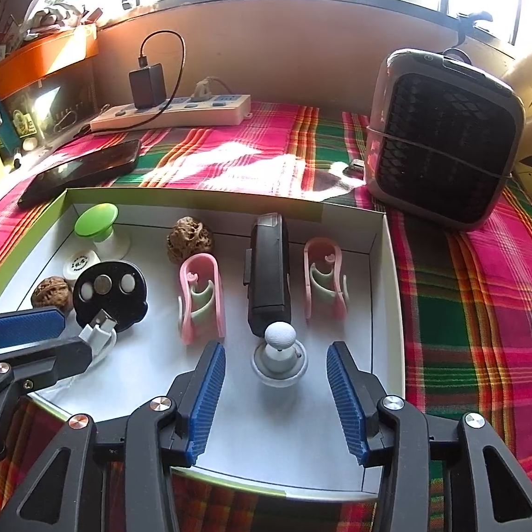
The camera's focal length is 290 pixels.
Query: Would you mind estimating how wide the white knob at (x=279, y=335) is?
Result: Approx. 12 mm
